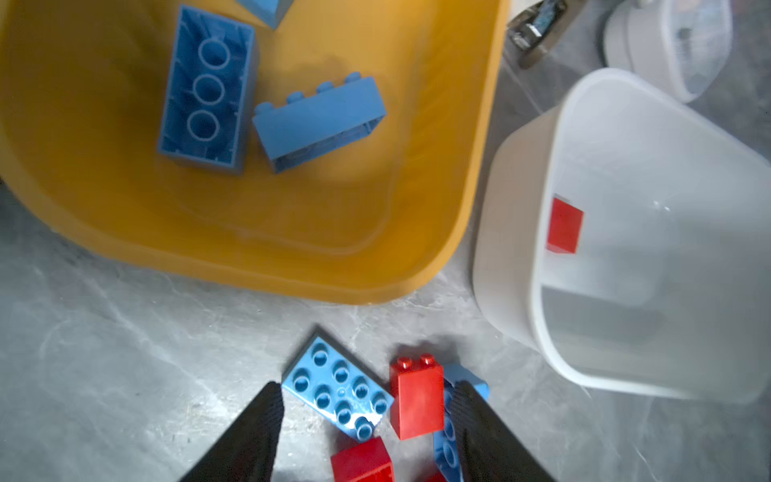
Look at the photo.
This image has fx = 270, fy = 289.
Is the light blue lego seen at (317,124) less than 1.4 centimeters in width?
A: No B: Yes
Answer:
A
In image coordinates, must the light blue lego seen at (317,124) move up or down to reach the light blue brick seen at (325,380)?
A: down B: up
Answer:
A
